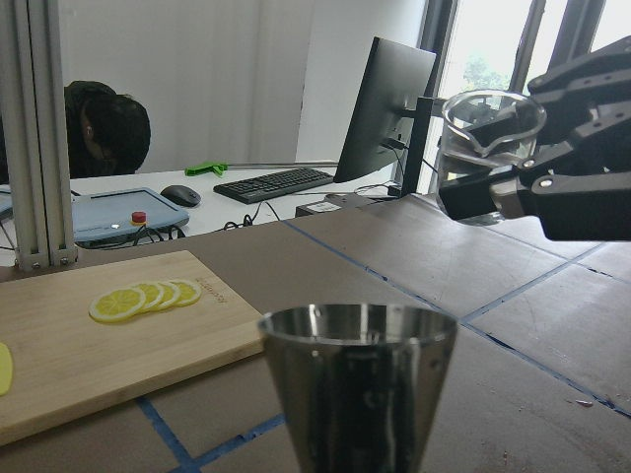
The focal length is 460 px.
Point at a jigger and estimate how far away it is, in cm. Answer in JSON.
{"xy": [358, 369], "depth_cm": 9.3}
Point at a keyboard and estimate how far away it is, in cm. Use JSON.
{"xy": [248, 191], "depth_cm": 128.7}
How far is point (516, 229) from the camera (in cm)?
101.6
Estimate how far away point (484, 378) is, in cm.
50.6
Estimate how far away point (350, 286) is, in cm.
66.7
